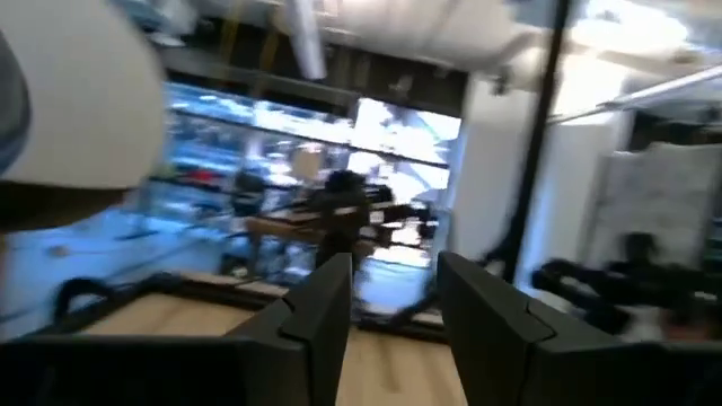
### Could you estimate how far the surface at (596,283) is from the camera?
818 mm.

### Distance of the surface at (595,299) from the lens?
807 mm.

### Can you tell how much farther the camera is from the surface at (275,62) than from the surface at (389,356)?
3692 mm.

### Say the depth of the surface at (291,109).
4330 mm.

